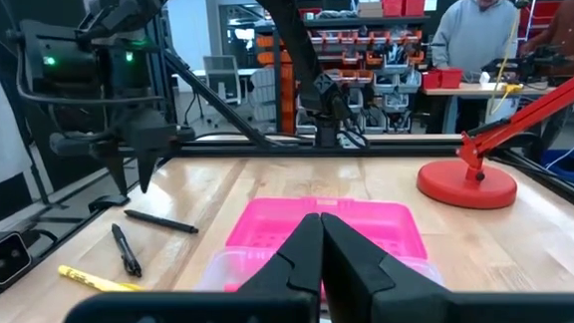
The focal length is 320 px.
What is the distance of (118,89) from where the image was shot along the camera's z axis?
15.89 inches

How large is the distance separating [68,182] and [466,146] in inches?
101.58

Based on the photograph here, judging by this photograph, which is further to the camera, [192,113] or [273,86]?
[192,113]

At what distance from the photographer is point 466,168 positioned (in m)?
0.530

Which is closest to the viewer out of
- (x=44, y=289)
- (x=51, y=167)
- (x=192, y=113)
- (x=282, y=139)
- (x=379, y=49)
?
(x=44, y=289)

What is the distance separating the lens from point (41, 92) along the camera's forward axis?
0.358 meters

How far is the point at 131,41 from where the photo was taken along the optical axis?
0.415 metres

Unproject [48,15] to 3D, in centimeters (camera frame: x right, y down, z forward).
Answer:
(-152.4, -93.2, 207.0)

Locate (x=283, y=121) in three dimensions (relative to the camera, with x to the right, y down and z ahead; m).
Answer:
(-0.025, -0.296, 2.390)

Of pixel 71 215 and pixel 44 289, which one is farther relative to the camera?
pixel 71 215

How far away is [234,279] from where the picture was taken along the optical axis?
12.71 inches

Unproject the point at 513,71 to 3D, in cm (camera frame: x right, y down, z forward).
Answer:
(147.2, -58.5, 209.3)

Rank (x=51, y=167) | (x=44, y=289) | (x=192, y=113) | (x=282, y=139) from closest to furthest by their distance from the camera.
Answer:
1. (x=44, y=289)
2. (x=282, y=139)
3. (x=51, y=167)
4. (x=192, y=113)

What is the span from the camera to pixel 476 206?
45.3 centimetres

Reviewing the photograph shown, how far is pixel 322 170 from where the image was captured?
600 millimetres

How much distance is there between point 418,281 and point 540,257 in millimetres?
397

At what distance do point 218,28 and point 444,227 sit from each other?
3.715 meters

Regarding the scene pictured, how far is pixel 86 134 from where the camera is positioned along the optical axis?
1.345 feet

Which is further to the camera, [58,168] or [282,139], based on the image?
[58,168]

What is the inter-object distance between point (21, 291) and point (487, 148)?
59.1 cm

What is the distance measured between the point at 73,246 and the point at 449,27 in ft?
7.207

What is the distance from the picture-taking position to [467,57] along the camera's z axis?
1990 mm

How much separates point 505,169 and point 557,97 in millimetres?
263
